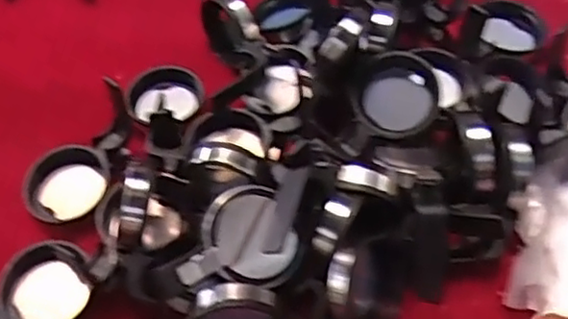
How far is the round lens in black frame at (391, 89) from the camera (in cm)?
56.4
